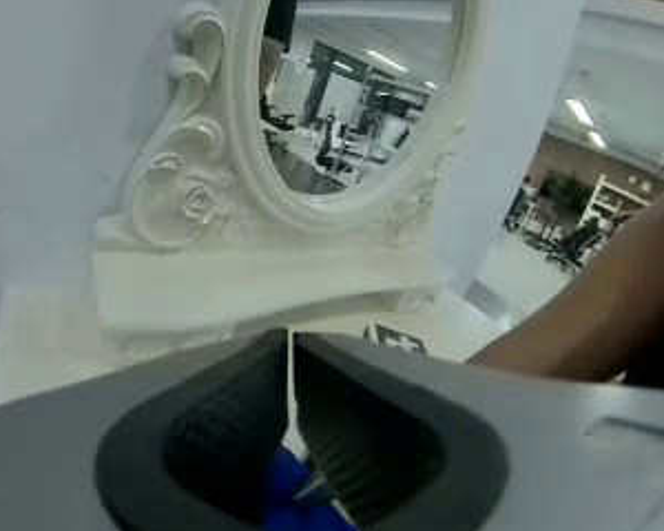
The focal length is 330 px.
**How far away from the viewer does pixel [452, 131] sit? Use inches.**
27 in.

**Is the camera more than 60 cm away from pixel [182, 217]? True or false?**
False.

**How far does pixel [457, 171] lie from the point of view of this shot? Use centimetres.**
83 cm.

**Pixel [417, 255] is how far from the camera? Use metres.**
0.84 m.

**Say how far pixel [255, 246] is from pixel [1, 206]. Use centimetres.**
38 cm.

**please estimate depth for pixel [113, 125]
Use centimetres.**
33 cm.

